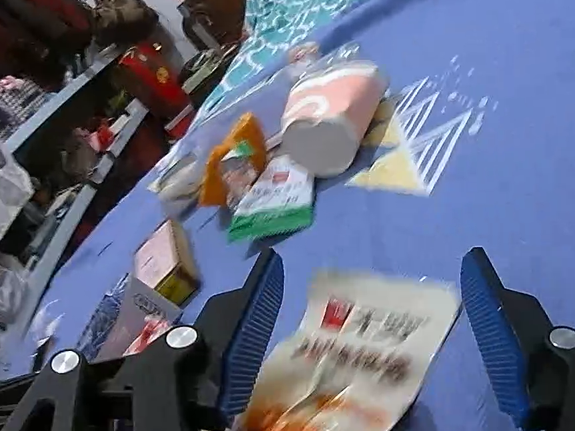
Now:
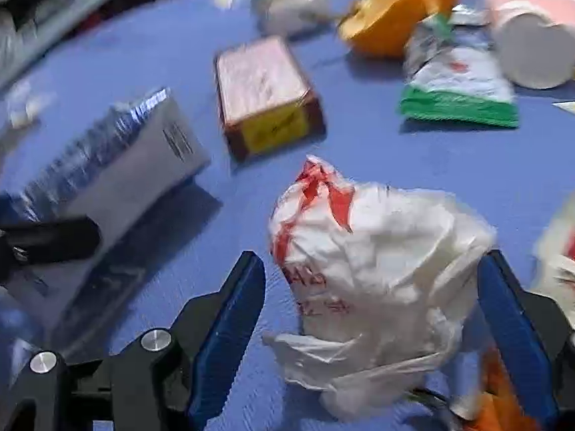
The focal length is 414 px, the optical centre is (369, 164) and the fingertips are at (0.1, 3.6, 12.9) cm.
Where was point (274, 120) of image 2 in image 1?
[164, 291]
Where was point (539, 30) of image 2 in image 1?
[310, 130]
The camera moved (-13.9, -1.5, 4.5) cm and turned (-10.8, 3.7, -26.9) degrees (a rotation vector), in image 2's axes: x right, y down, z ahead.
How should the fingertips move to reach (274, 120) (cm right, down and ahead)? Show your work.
Match in image 1: (164, 291)
Lens distortion: too large to triangulate
Estimated depth ≈ 23.4 cm
Right of the camera = (x - centre x) * depth / focal length = (274 - 369) * 23.4 / 414 = -5.4 cm
Down from the camera = (y - centre y) * depth / focal length = (120 - 164) * 23.4 / 414 = -2.5 cm
Offset = (right, down, depth) - fingertips = (-5.4, -2.5, 23.4) - (0.1, 3.6, 12.9) = (-5.5, -6.1, 10.5) cm
Would closing now pinch that exact spot? no
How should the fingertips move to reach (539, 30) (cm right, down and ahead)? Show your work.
Match in image 1: (310, 130)
Lens distortion: too large to triangulate
Estimated depth ≈ 22.3 cm
Right of the camera ≈ 10.2 cm
Down from the camera ≈ -8.0 cm
Offset = (right, down, depth) - fingertips = (10.2, -8.0, 22.3) - (0.1, 3.6, 12.9) = (10.1, -11.6, 9.4) cm
Would closing now pinch that exact spot? no
